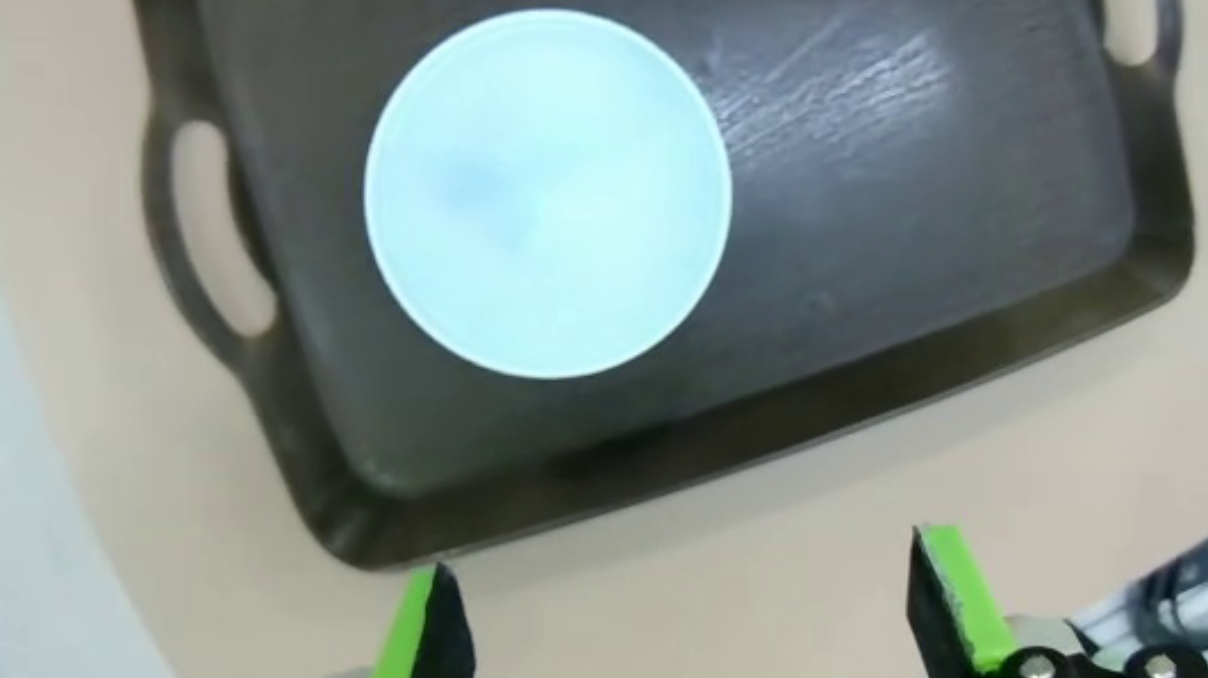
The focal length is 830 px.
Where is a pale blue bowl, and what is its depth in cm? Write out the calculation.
Position in the image: (547, 189)
Edges: (365, 193), (731, 193)
Span in the image = 731 - 365 = 366 px
Actual span ~ 11.6 cm
Depth = focal length * actual span / span in the image = 830 * 11.6 / 366 = 26.3 cm
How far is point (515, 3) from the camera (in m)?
0.30
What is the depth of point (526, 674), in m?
0.34
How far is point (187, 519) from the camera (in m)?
0.30
